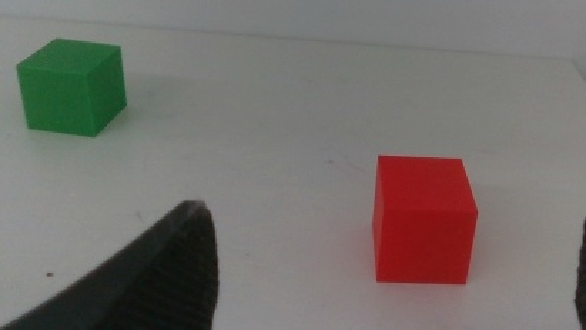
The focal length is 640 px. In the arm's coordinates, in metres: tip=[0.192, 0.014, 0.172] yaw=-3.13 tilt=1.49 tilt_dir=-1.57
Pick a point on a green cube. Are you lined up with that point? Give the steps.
Green cube: at (70, 85)
Going straight down, the gripper lands: below the image
Error right in the image ~ -0.203 m
Error up in the image ~ 0.317 m
Image right, in the arm's axes = (cos(yaw), sin(yaw)) = (cos(-3.13), sin(-3.13)) = (-1.000, -0.012)
Image up, in the arm's axes = (-sin(yaw), cos(yaw)) = (0.012, -1.000)
Move = error right * image right + error up * image up = -0.203 * (-1.000, -0.012) + 0.317 * (0.012, -1.000) = (0.207, -0.315) m
Goal = tip + move = (0.192, 0.014) + (0.207, -0.315) = (0.399, -0.301) m
Length of the move = sqrt(0.207**2 + (-0.315)**2) = 0.377 m
Lined up (within 0.02 m)? 0.377 >= 0.02, so no
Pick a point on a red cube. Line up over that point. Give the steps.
Red cube: at (421, 219)
Going straight down, the gripper lands: below the image
Error right in the image ~ 0.036 m
Error up in the image ~ 0.184 m
Image right, in the arm's axes = (cos(yaw), sin(yaw)) = (cos(-3.13), sin(-3.13)) = (-1.000, -0.012)
Image up, in the arm's axes = (-sin(yaw), cos(yaw)) = (0.012, -1.000)
Move = error right * image right + error up * image up = 0.036 * (-1.000, -0.012) + 0.184 * (0.012, -1.000) = (-0.034, -0.184) m
Goal = tip + move = (0.192, 0.014) + (-0.034, -0.184) = (0.158, -0.170) m
Length of the move = sqrt((-0.034)**2 + (-0.184)**2) = 0.187 m
Lined up before the move (within 0.02 m)? 0.187 >= 0.02, so no
